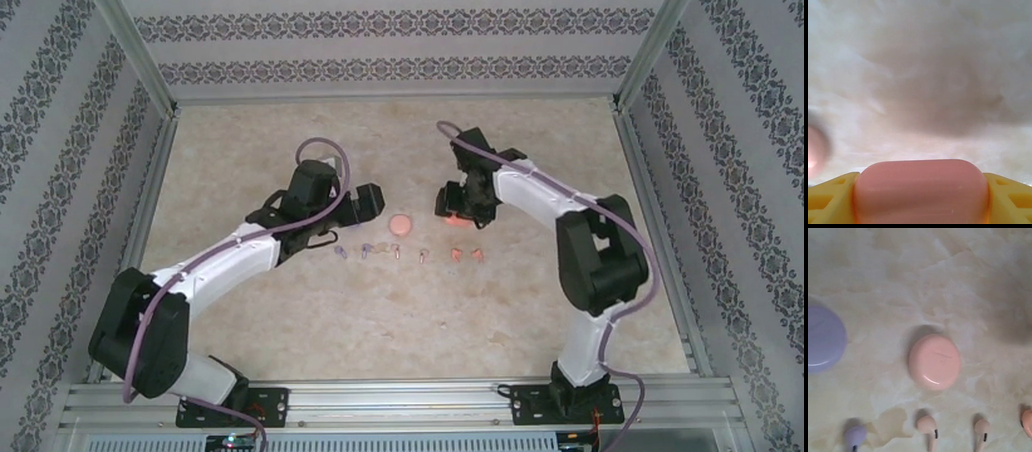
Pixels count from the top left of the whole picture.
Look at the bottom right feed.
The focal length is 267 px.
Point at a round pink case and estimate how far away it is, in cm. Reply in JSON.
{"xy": [934, 361], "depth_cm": 23.0}
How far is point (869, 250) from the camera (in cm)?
24.7
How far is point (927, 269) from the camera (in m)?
0.274
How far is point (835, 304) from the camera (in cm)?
21.9
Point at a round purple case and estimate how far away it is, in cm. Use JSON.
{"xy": [810, 338], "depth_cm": 18.5}
